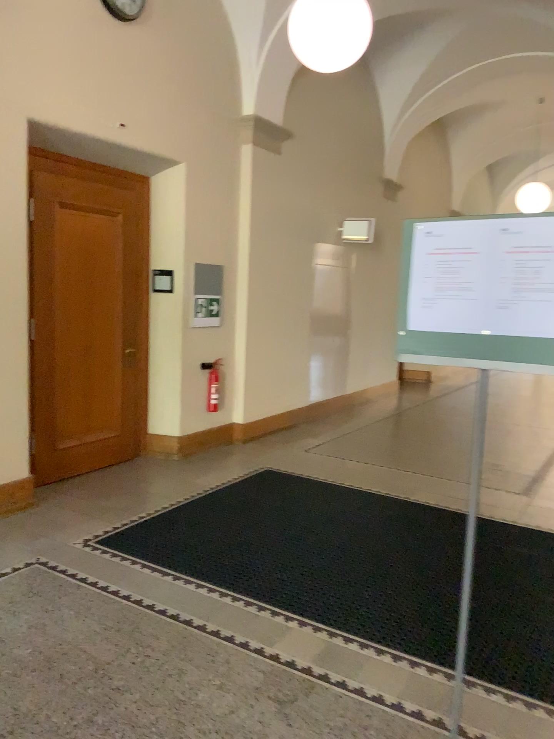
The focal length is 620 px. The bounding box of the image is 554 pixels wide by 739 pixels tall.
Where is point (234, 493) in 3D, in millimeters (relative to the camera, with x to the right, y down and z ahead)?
(-328, 1029, 4797)

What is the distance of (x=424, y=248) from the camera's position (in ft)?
5.52

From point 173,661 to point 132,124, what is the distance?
3.81 metres

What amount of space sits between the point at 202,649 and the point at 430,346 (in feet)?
6.07

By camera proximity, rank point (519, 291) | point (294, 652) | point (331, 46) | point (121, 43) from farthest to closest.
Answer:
point (121, 43) > point (331, 46) > point (294, 652) > point (519, 291)

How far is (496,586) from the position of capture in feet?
11.4

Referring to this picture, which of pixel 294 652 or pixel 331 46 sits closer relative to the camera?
pixel 294 652

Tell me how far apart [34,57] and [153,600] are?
3.44 meters

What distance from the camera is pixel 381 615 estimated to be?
10.2ft

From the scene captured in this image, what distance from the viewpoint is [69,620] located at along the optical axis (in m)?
2.92

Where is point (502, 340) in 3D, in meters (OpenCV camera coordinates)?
(0.58, -0.05, 1.58)

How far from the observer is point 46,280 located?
178 inches

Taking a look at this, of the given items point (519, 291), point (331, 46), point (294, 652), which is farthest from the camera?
point (331, 46)

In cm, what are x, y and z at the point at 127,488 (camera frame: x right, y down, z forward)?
(-117, 100, 486)

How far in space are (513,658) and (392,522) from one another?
1.59 metres

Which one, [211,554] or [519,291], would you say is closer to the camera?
[519,291]

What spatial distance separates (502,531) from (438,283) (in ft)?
10.6

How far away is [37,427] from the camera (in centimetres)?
452

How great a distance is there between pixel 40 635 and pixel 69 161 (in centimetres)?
337

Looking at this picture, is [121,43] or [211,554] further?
[121,43]

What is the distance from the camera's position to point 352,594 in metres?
3.30

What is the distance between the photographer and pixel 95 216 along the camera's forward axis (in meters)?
4.98

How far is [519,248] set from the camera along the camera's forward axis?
1.54m
